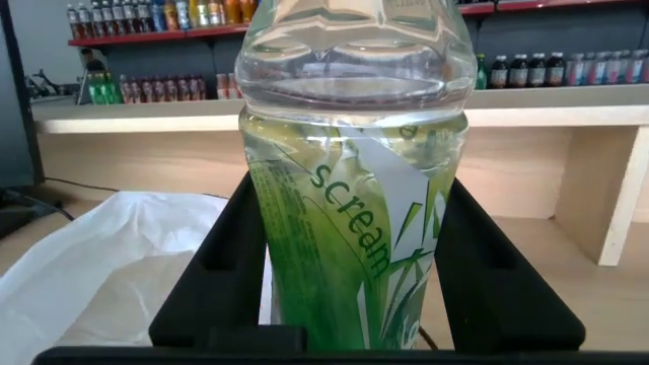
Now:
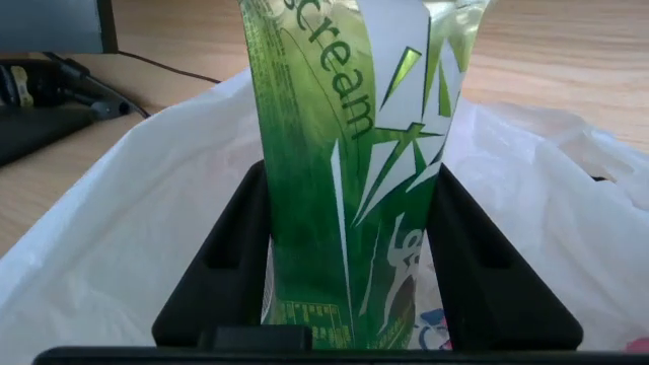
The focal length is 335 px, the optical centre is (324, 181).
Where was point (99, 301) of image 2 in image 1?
[13, 310]
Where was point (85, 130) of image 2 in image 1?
[25, 227]
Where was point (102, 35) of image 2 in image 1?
[33, 174]
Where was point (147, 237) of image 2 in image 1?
[38, 285]
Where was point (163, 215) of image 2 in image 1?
[47, 275]
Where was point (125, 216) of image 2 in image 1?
[26, 276]
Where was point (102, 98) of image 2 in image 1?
[40, 201]
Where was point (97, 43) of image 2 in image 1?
[30, 179]
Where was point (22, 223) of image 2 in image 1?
out of view
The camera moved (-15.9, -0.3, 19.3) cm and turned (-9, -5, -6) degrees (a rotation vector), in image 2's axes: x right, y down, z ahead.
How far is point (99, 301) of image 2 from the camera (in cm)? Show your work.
In image 1: (13, 310)
Lens distortion: small
Corrected for the turn = (13, 310) rotated by (9, 5, 6) degrees = (66, 218)
Shift in y = 218 - 301 = -83 px
Pixels from centre = 218 - 181 = 37 px
Depth = (focal length * move down - pixels from centre * move ahead) / shift = (335 * (-0.3) - 37 * 19.3) / (-83) = (-100.5 - 714.1) / (-83) = -814.6 / (-83) = 9.8 cm
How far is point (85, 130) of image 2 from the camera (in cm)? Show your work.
In image 1: (25, 227)
Lens distortion: small
Corrected for the turn = (25, 227) rotated by (9, 5, 6) degrees = (74, 145)
Shift in y = 145 - 130 = 15 px
Pixels from centre = 145 - 181 = -36 px
Depth = (focal length * move down - pixels from centre * move ahead) / shift = (335 * (-0.3) - (-36) * 19.3) / 15 = (-100.5 - (-694.8)) / 15 = 594.3 / 15 = 39.6 cm
